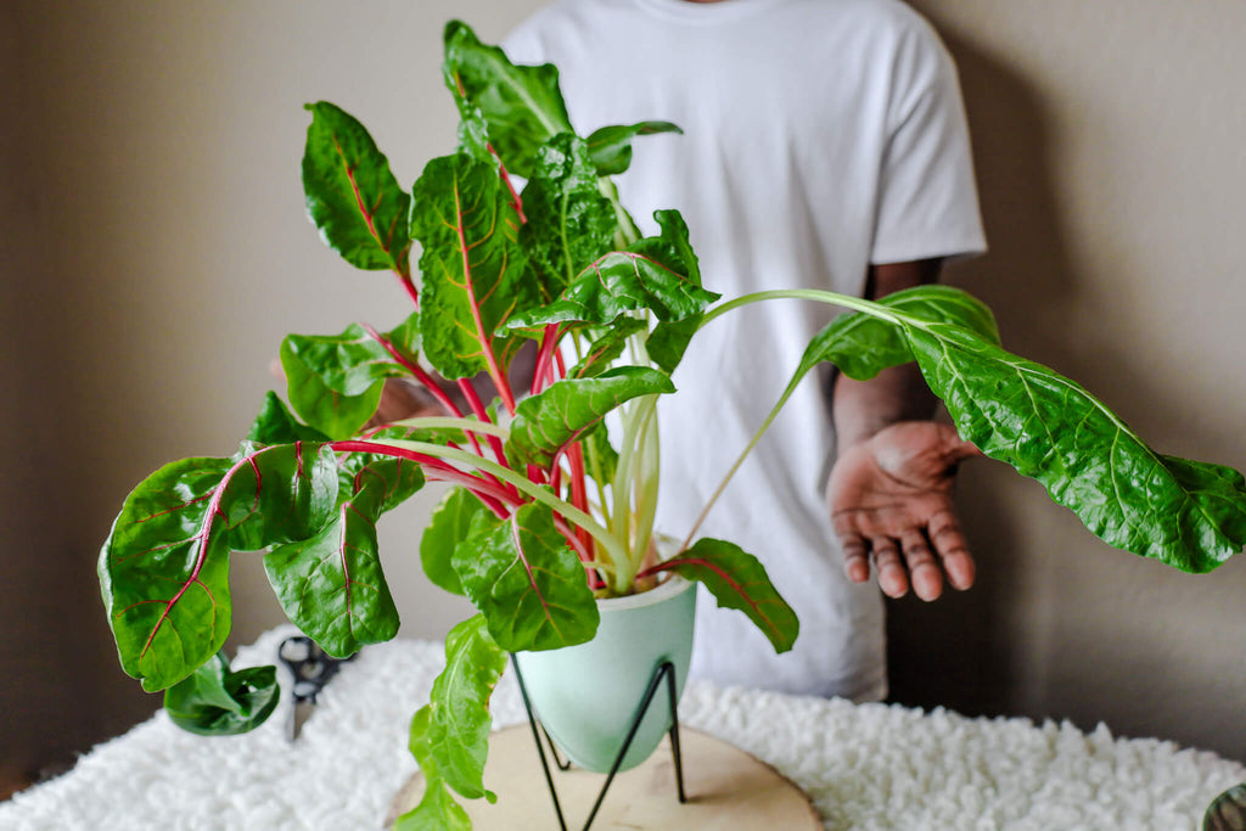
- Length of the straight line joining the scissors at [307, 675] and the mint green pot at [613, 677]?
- 420mm
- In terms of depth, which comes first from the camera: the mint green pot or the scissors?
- The mint green pot
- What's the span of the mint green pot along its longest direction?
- 149mm
